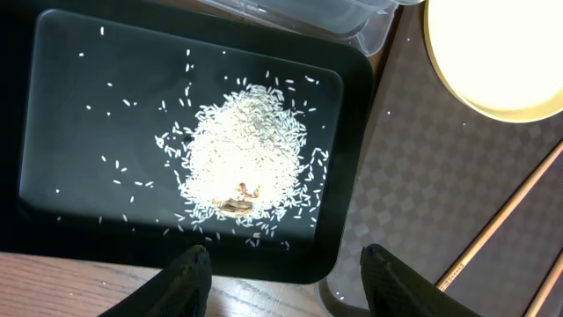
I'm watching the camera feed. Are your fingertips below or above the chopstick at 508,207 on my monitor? below
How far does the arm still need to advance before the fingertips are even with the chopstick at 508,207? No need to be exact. 16 centimetres
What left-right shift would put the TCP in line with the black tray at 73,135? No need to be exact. left by 17 centimetres
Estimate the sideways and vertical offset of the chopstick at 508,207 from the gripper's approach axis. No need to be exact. right by 23 centimetres, then down by 10 centimetres
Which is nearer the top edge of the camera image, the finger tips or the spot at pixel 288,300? the finger tips
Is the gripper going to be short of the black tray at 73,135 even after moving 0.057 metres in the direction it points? yep
